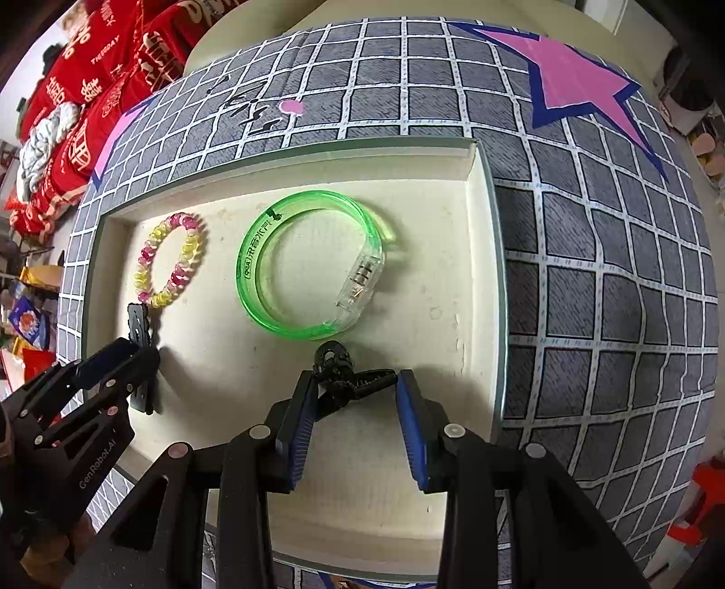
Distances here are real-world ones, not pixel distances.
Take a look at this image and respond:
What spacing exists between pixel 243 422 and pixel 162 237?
15.0cm

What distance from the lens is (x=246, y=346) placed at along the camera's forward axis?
0.14m

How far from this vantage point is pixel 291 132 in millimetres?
167

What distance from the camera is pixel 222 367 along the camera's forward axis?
0.14m

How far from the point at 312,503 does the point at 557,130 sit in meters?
0.28

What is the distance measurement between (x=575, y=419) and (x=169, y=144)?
0.39 meters

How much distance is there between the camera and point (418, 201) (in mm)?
141

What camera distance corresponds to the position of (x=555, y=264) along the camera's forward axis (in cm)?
12.4

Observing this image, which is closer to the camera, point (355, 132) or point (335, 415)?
point (335, 415)

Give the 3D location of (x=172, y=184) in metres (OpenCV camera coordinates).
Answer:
(-0.123, -0.075, 0.142)

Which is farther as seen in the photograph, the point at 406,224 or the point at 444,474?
the point at 406,224

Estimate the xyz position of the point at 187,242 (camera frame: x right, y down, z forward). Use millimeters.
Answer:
(-116, -36, 157)

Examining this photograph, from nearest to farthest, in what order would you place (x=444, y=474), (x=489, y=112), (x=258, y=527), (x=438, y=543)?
(x=258, y=527)
(x=444, y=474)
(x=438, y=543)
(x=489, y=112)

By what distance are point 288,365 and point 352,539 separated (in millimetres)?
110

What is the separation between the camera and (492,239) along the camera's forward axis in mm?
102

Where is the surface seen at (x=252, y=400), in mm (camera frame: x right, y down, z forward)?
(-61, 58, 138)

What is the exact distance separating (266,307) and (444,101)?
0.17 metres

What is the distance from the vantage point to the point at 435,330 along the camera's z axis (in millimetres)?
129

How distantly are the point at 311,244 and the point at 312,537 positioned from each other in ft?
0.55

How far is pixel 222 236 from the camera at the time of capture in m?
0.16

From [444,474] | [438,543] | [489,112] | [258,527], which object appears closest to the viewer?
[258,527]

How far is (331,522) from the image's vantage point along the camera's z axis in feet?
0.40

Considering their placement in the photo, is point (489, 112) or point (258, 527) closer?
point (258, 527)
